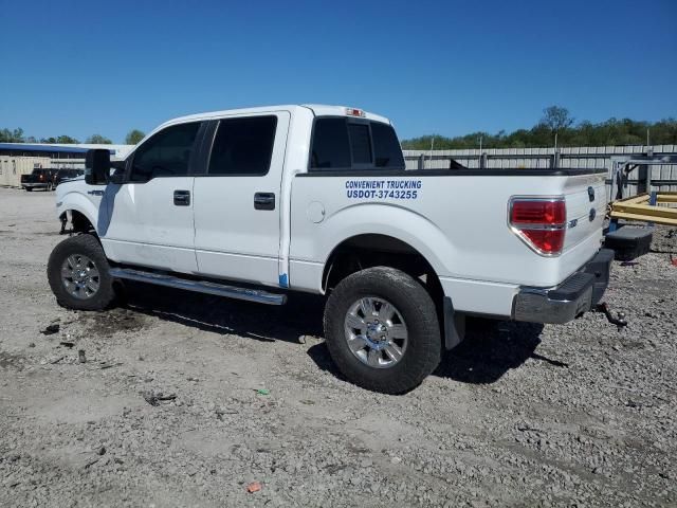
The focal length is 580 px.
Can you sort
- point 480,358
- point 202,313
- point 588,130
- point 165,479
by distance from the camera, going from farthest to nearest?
point 588,130, point 202,313, point 480,358, point 165,479

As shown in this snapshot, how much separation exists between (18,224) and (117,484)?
51.1ft

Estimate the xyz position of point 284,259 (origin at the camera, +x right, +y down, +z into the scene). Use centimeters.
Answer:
(-45, 5, 481)

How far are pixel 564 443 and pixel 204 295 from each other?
4878 mm

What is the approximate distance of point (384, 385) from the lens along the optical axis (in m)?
4.31

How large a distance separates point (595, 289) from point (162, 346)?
12.5 feet

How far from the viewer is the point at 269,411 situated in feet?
13.4

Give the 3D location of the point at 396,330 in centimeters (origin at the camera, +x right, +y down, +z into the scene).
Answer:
(42, 56, 425)

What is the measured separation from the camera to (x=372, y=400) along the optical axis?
427cm

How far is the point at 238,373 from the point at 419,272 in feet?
5.63

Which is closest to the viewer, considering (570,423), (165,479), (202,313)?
(165,479)

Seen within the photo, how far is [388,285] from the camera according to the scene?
418 centimetres

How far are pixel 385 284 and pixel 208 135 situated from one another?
2.35m

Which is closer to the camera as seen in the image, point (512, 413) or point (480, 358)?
point (512, 413)

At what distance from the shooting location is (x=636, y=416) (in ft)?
13.0

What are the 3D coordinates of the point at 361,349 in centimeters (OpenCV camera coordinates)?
(17, 74, 444)

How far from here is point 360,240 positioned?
448cm

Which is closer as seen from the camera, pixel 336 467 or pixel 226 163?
pixel 336 467

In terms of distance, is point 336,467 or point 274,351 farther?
point 274,351

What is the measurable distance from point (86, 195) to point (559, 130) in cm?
3522

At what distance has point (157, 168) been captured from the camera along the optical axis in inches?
227

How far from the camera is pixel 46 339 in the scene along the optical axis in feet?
18.5

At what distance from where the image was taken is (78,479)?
10.4 ft
